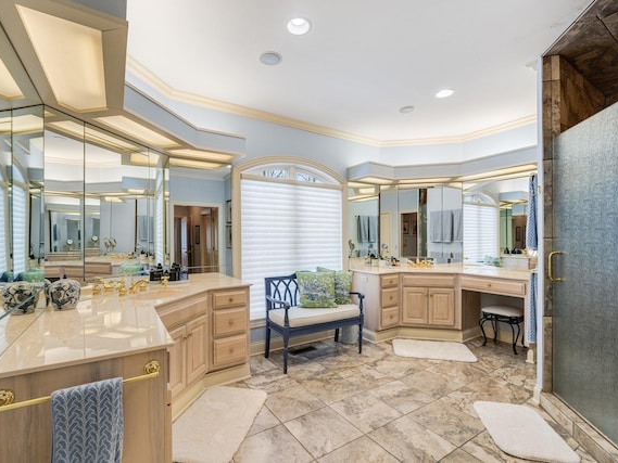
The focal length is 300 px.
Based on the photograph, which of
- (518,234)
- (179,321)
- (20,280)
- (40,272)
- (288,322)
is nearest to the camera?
(20,280)

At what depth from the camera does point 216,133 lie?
292 cm

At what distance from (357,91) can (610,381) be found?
2.93 m

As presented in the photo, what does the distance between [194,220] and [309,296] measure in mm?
1461

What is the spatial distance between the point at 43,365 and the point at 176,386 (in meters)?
1.25

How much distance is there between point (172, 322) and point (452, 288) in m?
3.21

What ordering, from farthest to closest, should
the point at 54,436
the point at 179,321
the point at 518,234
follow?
the point at 518,234 > the point at 179,321 > the point at 54,436

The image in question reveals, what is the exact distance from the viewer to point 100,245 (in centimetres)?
231

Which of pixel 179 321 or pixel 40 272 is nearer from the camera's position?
pixel 40 272

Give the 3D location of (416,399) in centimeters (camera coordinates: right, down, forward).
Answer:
(88, 138, 250)

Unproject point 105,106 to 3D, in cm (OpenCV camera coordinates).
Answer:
(-133, -82, 200)

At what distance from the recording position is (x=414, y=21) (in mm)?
2075

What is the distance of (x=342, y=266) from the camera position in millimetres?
4134

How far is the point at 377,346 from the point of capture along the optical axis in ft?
12.0

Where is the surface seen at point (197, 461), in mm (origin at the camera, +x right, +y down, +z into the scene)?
(-661, 1361, 1802)

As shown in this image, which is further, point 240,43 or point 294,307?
point 294,307

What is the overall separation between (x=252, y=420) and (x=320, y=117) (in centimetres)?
318

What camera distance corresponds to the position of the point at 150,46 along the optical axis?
2304 millimetres

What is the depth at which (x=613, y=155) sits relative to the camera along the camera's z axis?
1.77 metres

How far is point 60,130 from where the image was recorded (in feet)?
6.67

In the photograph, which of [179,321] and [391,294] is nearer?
[179,321]

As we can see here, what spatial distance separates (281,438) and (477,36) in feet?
10.3

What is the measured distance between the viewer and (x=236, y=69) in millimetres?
2684
